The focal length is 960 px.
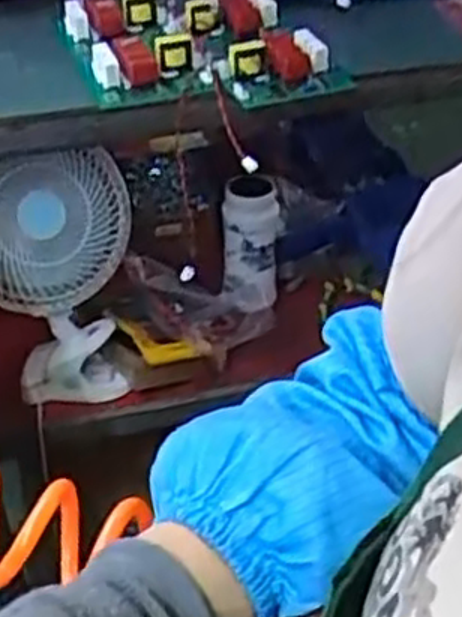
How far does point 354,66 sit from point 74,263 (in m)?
0.372

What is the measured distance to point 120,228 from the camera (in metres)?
1.119

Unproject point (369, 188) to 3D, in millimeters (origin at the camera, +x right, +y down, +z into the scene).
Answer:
(204, -174, 1437)

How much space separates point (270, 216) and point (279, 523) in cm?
91.5

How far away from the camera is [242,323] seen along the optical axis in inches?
47.65

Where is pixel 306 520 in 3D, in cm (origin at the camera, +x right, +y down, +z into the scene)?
(2.9, 8.1, 36.1)

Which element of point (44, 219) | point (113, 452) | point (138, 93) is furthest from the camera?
point (113, 452)

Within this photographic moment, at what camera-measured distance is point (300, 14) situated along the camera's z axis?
106.8 cm

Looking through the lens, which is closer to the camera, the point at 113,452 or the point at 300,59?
the point at 300,59

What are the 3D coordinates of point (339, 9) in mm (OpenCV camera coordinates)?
(120, -327, 1095)

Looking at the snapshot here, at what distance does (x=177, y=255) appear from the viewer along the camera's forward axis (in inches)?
55.89

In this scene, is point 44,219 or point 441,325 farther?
point 44,219

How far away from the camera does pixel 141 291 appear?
1.215 meters

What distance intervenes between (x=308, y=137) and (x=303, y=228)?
0.190 meters

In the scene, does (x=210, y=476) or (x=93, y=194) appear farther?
(x=93, y=194)

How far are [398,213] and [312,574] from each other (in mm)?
1134

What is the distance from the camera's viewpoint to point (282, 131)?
4.816ft

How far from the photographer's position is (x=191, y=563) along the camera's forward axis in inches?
14.34

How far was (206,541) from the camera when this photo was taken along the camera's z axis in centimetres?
37.0

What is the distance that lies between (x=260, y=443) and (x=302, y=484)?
0.080 ft

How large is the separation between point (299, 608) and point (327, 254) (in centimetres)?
104.9

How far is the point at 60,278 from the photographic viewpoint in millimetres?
1096

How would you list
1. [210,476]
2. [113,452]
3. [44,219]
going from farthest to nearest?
[113,452] > [44,219] > [210,476]
